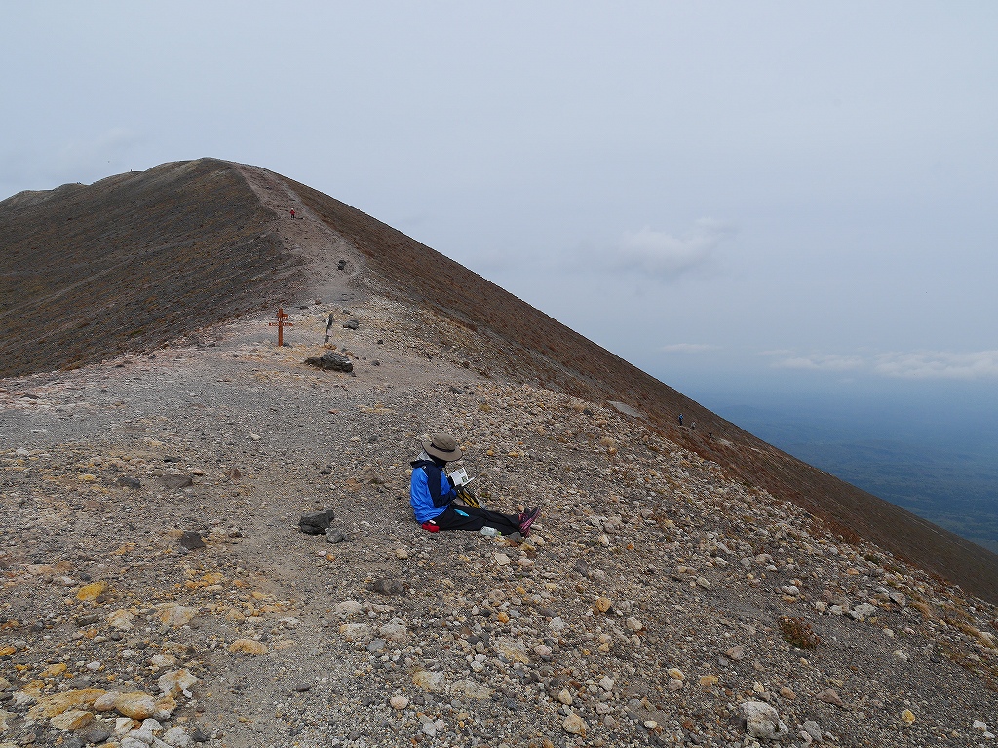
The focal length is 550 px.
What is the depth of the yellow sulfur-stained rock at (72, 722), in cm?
428.5
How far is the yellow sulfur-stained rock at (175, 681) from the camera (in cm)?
491.8
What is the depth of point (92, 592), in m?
5.93
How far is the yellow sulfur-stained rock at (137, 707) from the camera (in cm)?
452.0
